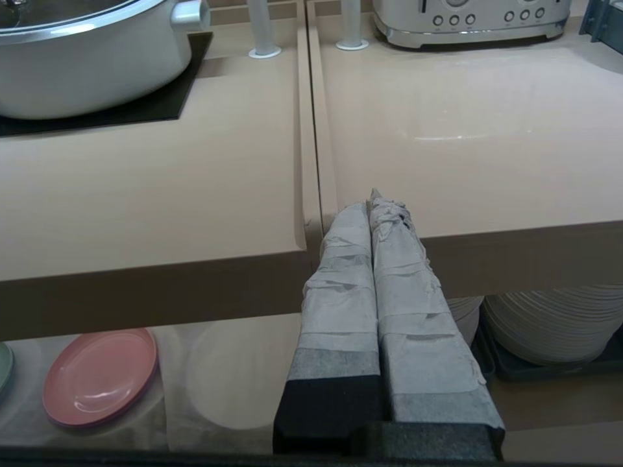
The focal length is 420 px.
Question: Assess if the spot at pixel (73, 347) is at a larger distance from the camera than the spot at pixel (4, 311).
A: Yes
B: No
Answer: A

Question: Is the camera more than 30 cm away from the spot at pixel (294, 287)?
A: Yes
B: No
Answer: A

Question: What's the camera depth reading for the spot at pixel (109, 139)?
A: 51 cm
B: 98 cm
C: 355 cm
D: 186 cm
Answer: A

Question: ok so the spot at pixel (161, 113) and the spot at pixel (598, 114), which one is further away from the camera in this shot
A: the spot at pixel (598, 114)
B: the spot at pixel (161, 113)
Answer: B

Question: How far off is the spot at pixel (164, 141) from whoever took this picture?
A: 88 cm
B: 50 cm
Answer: B

